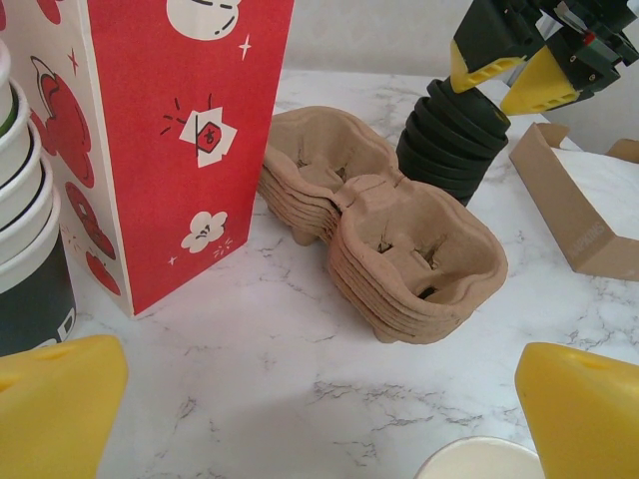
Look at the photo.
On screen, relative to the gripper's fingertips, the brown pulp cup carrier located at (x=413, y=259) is higher.
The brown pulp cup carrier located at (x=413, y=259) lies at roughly 30 cm from the camera.
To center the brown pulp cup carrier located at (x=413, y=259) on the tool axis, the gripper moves 7 cm right and 9 cm down.
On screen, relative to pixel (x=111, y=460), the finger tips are higher.
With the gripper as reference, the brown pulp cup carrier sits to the right.
